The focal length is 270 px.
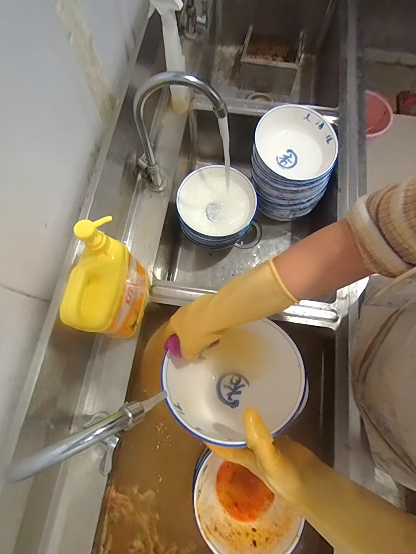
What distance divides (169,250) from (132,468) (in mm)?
534

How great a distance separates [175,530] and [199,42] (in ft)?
4.11

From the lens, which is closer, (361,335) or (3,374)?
(3,374)

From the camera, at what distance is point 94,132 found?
544mm

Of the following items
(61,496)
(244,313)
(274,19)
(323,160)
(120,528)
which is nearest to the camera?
(244,313)

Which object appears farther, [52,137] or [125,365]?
[125,365]

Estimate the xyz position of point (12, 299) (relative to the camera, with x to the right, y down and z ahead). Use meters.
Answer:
(-0.282, 0.032, 0.385)

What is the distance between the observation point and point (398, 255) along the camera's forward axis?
11.01 inches

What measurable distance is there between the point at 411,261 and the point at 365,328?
0.24m

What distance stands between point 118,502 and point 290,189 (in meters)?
0.77

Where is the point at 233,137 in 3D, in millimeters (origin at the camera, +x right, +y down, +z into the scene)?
(78, -420, 808)

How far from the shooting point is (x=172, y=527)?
1.721 feet

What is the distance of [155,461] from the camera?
558 millimetres

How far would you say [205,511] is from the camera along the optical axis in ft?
1.68

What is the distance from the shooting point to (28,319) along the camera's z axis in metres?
0.42

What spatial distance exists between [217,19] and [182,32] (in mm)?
276

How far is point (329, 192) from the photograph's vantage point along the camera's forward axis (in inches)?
28.31

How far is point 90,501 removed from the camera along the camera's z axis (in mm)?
482

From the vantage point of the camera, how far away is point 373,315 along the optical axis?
1.541 feet

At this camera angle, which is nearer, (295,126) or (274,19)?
(295,126)

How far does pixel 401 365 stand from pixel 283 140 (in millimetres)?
614

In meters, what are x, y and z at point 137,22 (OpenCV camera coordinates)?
(-0.171, -0.617, 0.648)

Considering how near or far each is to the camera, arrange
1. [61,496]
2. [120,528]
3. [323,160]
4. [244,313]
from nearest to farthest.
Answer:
[244,313] → [61,496] → [120,528] → [323,160]
